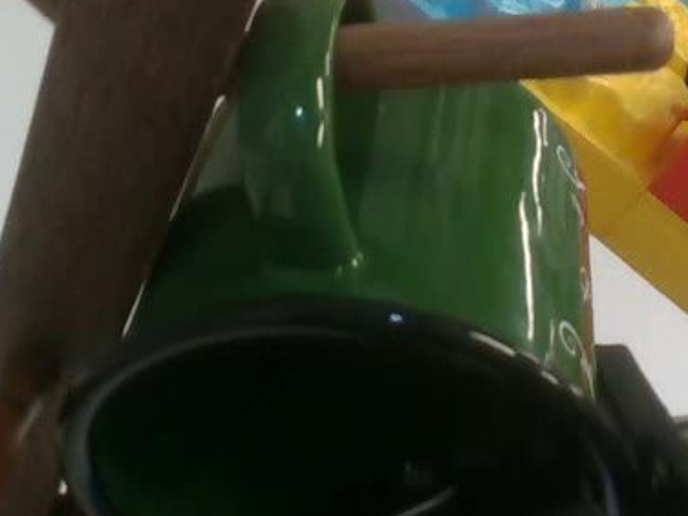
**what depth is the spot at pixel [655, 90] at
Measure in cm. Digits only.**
100.9

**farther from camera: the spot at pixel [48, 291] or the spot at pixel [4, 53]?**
spot at pixel [4, 53]

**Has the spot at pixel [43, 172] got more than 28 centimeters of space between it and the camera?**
No

